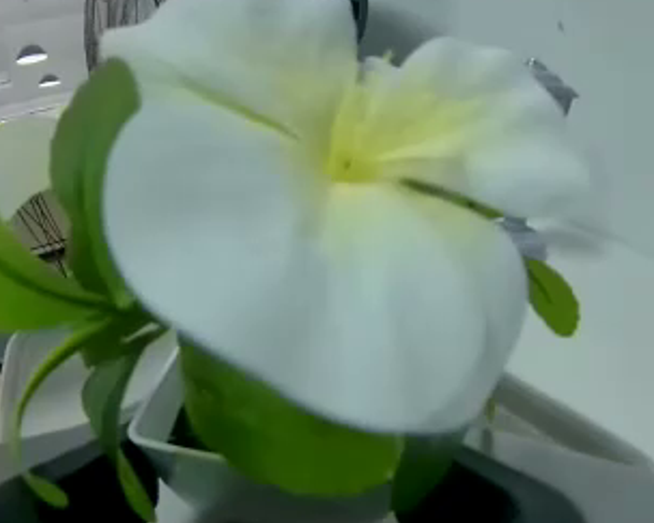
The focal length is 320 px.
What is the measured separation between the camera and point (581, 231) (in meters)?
0.36

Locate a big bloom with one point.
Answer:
(323, 231)

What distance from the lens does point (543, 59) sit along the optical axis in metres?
0.35

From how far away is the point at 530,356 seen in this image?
0.648ft

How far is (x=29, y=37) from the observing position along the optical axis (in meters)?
2.55

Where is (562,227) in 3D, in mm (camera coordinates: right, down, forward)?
(301, -40, 376)

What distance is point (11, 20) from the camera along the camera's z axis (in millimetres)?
2277

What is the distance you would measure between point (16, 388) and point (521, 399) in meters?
0.28

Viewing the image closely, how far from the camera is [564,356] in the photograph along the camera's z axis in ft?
0.64

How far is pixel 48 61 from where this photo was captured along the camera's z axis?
2.90m

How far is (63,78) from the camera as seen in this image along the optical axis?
316.3cm

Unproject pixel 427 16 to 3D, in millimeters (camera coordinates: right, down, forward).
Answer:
(174, -392, 446)

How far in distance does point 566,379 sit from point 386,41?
1.919 feet

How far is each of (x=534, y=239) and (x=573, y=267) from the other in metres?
0.05

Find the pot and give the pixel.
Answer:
(285,506)
